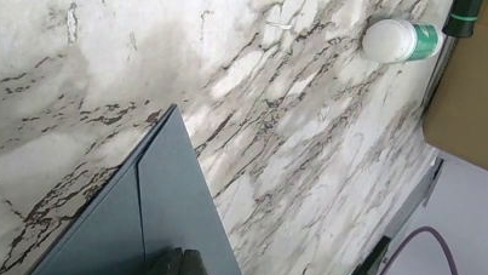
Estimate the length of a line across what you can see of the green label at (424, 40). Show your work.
True size ~ 1.5 cm
Edges: (421, 58), (427, 25)
Apparent size = sqrt((427 - 421)**2 + (58 - 25)**2) = 34 px
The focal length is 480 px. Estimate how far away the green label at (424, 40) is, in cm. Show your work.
Depth = focal length * true size / apparent size = 480 * 1.5 / 34 = 21.2 cm
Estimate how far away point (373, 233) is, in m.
0.51
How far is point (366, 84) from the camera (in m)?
0.24
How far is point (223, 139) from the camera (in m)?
0.15
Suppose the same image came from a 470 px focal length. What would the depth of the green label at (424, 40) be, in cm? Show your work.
Depth = focal length * true size / apparent size = 470 * 1.5 / 34 = 20.7 cm
